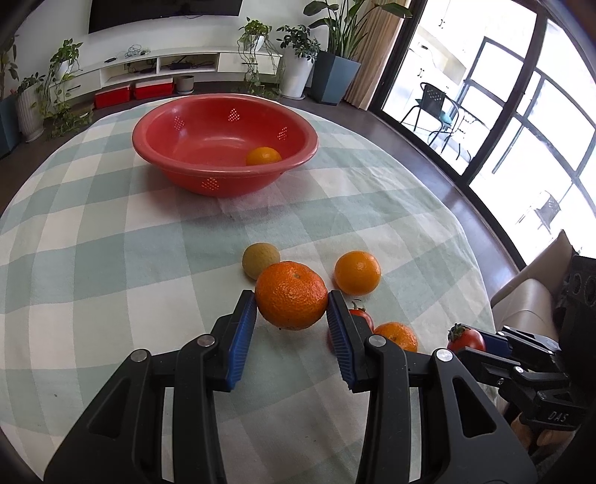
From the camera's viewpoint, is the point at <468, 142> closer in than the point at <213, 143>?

No

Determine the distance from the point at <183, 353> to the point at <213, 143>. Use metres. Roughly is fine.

About 0.27m

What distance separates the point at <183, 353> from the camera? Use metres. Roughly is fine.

About 0.07m

